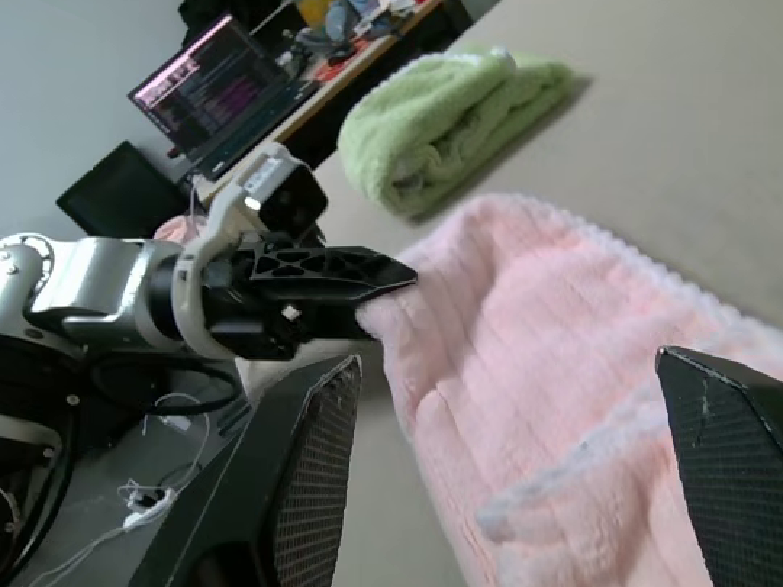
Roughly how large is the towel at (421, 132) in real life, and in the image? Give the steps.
True size ≈ 14.0 cm
Opposite edges: (356, 186), (513, 58)
Size in pixels = √((513 - 356)² + (186 - 58)²) = 203 px
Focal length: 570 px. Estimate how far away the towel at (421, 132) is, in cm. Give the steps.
Depth = focal length × true size / size in pixels = 570 × 14.0 / 203 = 39.3 cm
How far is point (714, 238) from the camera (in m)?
0.23
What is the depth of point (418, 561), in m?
0.21
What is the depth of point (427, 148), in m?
0.39
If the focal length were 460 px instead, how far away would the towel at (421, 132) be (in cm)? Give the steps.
Depth = focal length × true size / size in pixels = 460 × 14.0 / 203 = 31.7 cm
